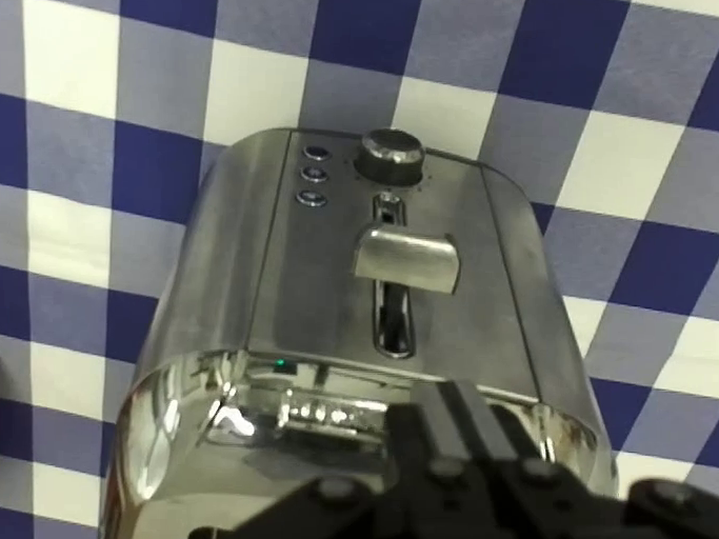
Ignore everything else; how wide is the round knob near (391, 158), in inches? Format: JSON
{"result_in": 1.0}

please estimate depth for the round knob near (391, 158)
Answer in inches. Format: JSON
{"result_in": 11.3}

